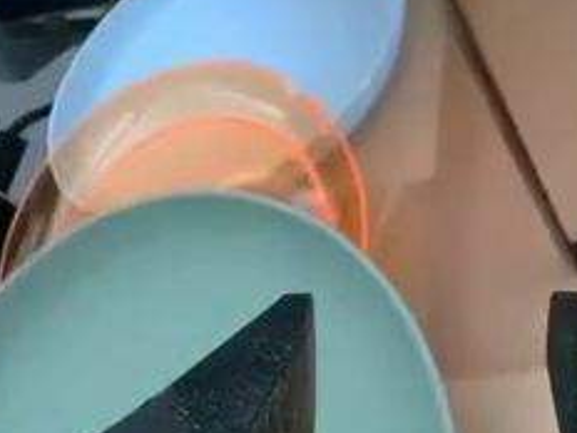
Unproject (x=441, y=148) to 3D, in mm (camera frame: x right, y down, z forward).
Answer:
(58, -26, 299)

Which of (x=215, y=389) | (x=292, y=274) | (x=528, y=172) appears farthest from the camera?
(x=292, y=274)

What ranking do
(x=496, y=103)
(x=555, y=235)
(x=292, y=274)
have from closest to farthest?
(x=496, y=103), (x=555, y=235), (x=292, y=274)

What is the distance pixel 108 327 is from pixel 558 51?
0.639 ft

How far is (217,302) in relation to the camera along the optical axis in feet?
0.922

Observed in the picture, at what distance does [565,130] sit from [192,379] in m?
0.227

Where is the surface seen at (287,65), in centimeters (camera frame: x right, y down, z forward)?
(0.0, -6.9, 36.8)

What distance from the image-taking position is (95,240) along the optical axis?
11.35 inches

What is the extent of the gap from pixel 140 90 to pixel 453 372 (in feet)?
0.551

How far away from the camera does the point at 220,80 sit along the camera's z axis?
314 mm

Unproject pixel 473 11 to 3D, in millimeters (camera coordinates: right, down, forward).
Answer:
(78, -87, 331)

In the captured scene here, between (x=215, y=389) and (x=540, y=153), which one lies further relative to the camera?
(x=540, y=153)

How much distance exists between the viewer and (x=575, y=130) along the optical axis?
10.75 inches

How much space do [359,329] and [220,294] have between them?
0.063 meters

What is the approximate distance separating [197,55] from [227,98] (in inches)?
4.01

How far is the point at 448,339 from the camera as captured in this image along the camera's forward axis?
0.255 meters

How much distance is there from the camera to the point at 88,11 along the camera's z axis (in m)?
1.233

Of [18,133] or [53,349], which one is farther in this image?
[18,133]

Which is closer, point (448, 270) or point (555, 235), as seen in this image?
point (555, 235)

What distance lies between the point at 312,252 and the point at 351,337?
28 millimetres

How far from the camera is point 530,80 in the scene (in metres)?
0.295

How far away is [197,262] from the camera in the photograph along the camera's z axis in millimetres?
280

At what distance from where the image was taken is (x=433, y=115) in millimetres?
310
